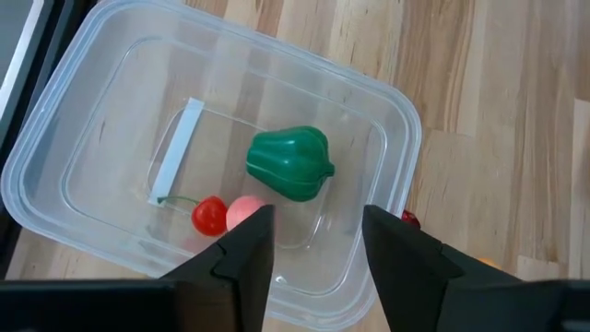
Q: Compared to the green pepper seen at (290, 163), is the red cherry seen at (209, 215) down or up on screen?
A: Down.
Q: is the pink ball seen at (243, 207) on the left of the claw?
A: Yes.
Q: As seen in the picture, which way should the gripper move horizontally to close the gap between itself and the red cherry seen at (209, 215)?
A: Left.
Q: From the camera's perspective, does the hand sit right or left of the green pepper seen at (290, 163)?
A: Right.
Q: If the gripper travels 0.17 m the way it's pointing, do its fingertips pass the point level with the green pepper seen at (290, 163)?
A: Yes.
